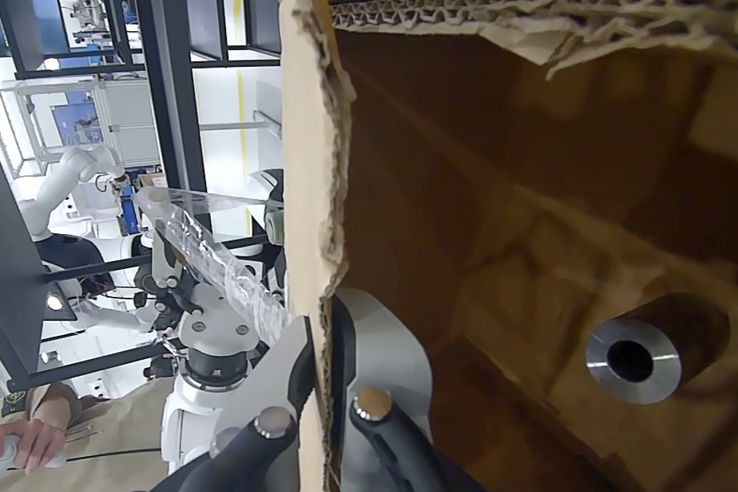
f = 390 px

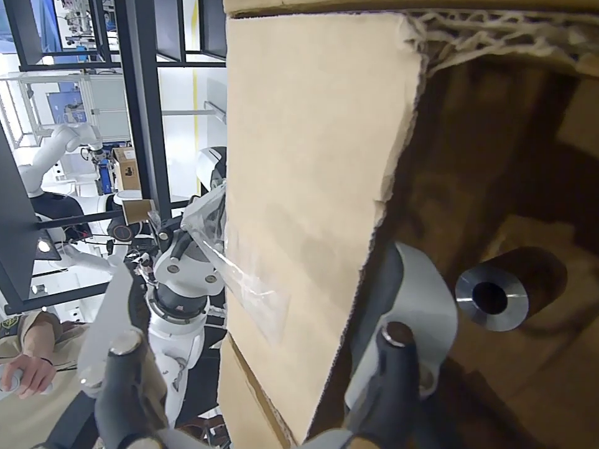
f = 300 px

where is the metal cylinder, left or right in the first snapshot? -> Right.
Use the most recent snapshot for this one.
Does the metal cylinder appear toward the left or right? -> Right.
